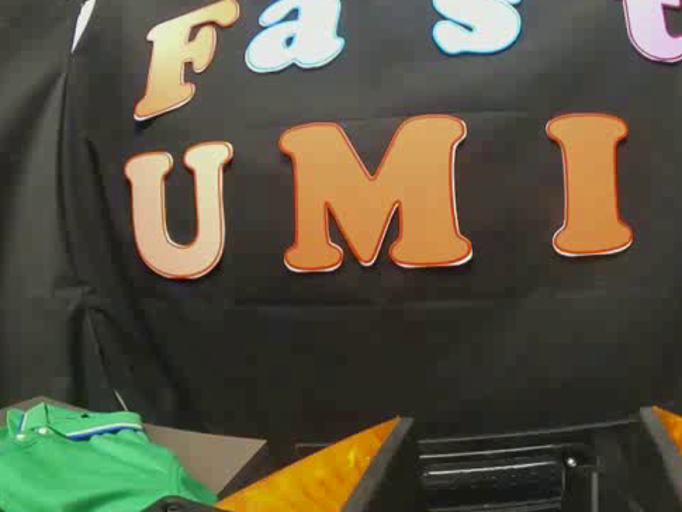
Next, the distance between the point @ (214, 452) and the spot at pixel (283, 132). I need it in mm. A rough figure will do. Digits only.
Answer: 725
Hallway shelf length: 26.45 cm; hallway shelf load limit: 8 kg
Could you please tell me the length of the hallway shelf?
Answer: 26.45 cm
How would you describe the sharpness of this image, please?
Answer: Slightly soft, but clear enough to read.
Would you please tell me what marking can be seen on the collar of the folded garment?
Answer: The collar has blue and white stripes along its edge.
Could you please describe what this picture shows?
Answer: A black backdrop carries large colourful cut-out letters, with a folded green garment at the lower left and orange and black gripper parts along the bottom edge.
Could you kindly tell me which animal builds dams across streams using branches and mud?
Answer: Beavers build dams across streams using branches and mud.
